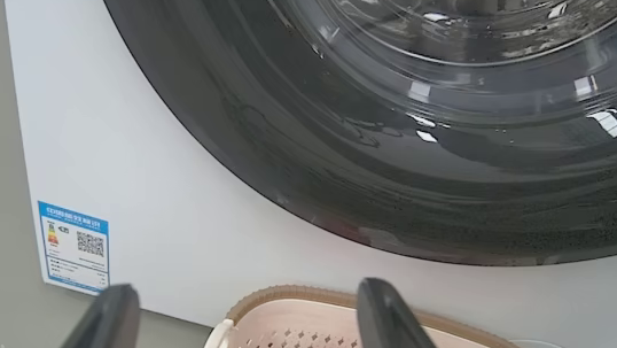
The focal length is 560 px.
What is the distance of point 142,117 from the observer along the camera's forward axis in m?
0.413

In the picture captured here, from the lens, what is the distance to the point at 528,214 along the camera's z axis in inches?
15.41

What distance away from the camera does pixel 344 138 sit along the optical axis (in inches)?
15.44

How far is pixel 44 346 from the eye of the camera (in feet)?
1.626

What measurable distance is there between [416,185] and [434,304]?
0.477ft

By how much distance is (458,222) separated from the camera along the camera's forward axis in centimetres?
40.3

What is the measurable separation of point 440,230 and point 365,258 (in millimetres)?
86

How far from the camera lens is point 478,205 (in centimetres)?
39.7

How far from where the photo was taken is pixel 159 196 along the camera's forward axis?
0.457 meters

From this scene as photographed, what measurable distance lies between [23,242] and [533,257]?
0.503 metres

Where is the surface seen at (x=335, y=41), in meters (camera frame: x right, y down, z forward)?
(0.017, -0.086, 0.377)

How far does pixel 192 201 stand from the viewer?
0.455 meters

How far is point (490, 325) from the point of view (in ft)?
1.609

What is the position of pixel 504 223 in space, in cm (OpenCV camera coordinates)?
(13.6, 3.5, 39.6)

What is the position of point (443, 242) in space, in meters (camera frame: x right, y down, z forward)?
(0.097, 0.050, 0.407)
